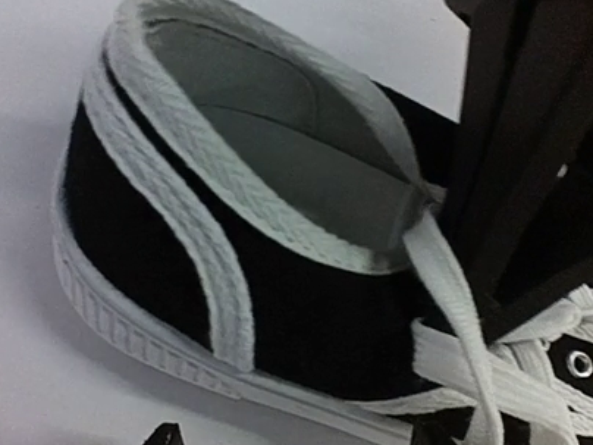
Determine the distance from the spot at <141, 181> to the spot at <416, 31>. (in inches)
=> approx 8 inches
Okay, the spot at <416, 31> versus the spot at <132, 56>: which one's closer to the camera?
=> It's the spot at <132, 56>.
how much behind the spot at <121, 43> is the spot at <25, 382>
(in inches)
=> Estimated 2 inches.
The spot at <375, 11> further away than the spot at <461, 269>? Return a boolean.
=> True
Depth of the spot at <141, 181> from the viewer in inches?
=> Close to 3 inches.
